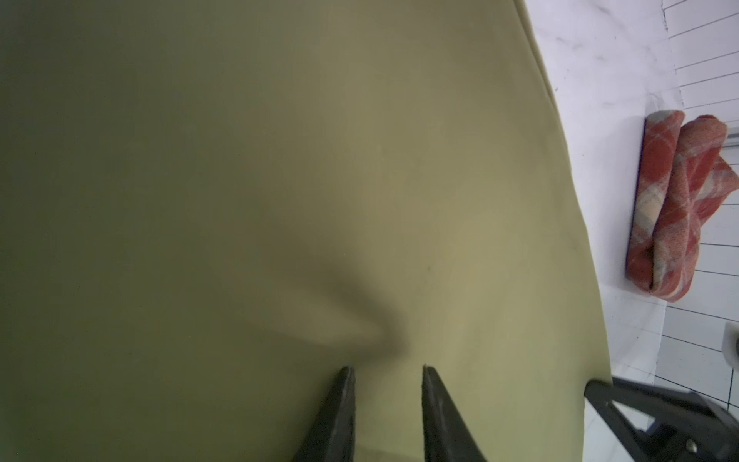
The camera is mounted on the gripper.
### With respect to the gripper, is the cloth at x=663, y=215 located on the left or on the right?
Right

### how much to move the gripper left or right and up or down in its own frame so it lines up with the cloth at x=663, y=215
Right by 34.3cm; down by 3.7cm

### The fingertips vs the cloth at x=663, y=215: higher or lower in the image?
Lower

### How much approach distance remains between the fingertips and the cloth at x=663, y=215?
22.5cm

